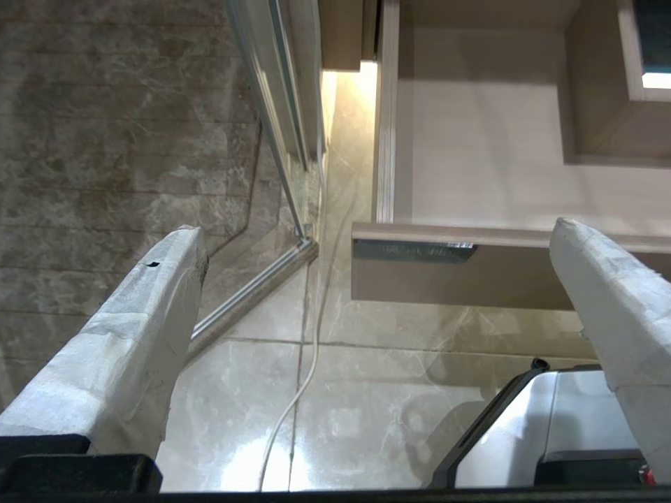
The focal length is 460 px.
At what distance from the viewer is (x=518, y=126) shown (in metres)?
0.55

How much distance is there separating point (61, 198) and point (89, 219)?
64 millimetres

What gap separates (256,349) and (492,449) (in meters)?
0.37

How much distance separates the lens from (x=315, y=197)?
743mm

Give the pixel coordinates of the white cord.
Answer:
(316, 351)

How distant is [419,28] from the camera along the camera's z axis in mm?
590

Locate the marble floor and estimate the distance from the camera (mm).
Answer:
[368,392], 676 mm

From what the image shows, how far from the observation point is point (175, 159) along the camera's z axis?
77.5 cm

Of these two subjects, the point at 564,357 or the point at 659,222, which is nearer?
the point at 659,222

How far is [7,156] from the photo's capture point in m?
0.77

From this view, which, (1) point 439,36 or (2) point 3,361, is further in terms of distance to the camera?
(2) point 3,361

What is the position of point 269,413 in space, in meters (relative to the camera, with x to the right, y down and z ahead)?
(-0.098, 0.236, 0.661)

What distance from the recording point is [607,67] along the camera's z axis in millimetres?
470

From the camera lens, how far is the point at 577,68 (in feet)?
1.76

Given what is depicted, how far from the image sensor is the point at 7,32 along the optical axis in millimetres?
853

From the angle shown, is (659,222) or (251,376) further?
(251,376)

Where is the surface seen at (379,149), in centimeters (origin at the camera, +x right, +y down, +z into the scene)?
(3.9, -9.3, 41.1)

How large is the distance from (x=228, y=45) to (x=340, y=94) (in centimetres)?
22.6

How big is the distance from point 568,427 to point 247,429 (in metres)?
0.42
